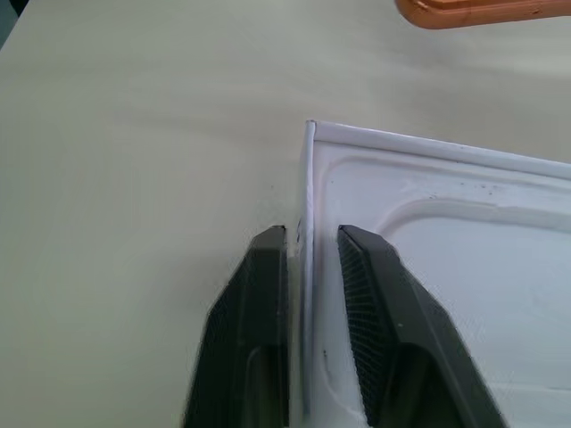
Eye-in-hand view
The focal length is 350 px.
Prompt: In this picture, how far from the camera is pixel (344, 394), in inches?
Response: Approximately 3.3 inches.

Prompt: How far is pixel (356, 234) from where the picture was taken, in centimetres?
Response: The camera is 8.5 centimetres from pixel (356, 234).

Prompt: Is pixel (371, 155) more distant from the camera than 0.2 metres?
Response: no

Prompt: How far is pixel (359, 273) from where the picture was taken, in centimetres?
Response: Depth: 7.4 centimetres.

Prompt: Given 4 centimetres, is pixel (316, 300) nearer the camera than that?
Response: no

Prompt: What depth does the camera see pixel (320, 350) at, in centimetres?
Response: Depth: 8.6 centimetres.

